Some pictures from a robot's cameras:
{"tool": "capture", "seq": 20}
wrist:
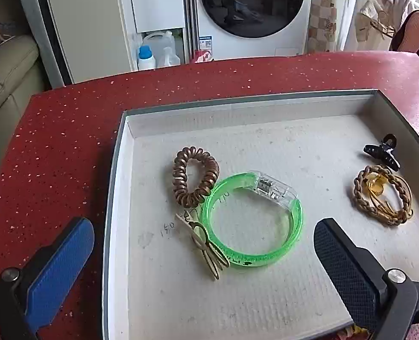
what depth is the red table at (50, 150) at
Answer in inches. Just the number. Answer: 10.3
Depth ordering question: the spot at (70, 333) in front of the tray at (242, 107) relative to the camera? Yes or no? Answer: yes
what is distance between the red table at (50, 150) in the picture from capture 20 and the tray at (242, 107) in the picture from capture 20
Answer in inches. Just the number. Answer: 8.6
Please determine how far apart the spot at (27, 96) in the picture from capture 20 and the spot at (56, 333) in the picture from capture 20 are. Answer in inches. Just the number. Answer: 33.9
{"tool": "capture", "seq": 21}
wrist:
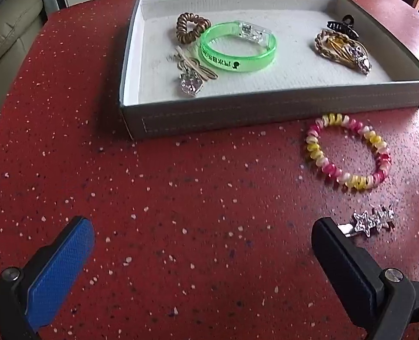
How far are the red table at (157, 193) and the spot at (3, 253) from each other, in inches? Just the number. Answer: 5.0
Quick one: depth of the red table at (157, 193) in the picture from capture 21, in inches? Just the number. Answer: 6.6
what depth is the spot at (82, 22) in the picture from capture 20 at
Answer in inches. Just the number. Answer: 28.8
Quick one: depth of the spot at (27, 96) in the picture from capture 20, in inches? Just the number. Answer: 28.6
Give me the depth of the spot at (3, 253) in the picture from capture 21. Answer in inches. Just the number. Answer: 5.6
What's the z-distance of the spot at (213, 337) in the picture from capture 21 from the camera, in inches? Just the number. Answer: 4.7
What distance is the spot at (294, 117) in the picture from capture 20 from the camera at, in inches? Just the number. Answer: 10.6
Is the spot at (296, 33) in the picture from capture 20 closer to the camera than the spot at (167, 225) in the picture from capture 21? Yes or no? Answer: no
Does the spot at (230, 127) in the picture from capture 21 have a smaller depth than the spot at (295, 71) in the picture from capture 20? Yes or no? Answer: yes
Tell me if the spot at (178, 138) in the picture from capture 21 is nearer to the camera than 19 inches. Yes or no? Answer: yes
